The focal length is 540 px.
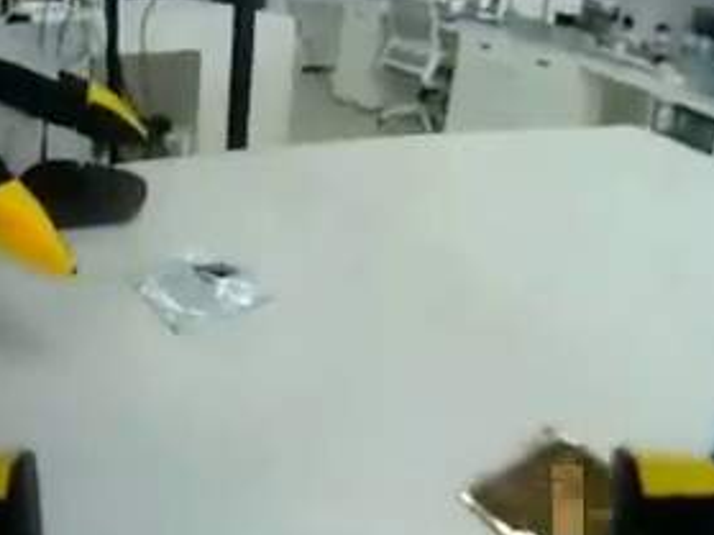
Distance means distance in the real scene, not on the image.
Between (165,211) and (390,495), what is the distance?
0.251m

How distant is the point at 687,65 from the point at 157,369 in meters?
4.612

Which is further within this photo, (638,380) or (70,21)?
(70,21)

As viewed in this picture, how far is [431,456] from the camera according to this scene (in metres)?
0.200

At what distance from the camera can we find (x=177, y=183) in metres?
0.392

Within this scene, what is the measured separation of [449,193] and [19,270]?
0.334 m

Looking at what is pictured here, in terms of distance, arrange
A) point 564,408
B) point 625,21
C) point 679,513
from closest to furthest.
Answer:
point 679,513, point 564,408, point 625,21

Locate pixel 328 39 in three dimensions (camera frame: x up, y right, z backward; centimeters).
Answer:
(173.4, -20.0, -384.4)

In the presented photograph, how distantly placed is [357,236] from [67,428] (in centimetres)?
22.4

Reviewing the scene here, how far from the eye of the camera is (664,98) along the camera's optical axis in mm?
2292

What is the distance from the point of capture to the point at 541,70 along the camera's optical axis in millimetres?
2488

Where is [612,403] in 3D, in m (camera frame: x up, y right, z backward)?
(-0.068, 0.127, -0.239)

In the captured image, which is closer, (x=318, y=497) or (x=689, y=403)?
(x=318, y=497)

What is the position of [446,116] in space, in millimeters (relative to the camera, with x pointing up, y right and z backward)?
(878, 533, -3043)

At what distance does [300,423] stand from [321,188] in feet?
0.809

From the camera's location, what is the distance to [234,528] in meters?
0.160

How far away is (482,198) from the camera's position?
0.451m

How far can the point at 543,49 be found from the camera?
2536mm

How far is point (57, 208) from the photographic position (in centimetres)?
30.1

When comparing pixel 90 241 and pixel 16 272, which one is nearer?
pixel 16 272

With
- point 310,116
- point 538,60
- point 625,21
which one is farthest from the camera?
point 625,21

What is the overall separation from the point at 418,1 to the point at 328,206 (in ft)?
10.286

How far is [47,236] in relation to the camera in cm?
19.9
